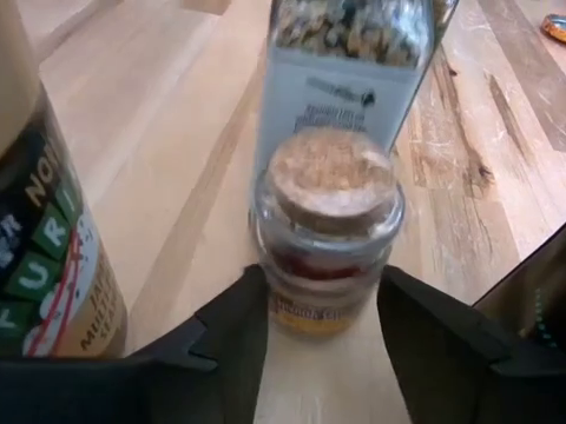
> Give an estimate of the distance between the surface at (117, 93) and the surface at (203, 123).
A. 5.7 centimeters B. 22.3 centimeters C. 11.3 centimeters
A
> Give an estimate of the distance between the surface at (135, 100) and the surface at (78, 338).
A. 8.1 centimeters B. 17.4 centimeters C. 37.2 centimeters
B
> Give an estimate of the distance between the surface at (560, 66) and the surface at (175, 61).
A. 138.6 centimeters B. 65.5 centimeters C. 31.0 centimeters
C
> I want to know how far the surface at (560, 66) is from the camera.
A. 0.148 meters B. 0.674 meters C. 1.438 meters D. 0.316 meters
D
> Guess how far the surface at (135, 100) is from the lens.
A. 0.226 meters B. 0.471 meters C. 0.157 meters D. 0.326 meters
A
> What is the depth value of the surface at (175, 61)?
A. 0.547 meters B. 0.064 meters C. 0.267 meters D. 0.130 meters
C
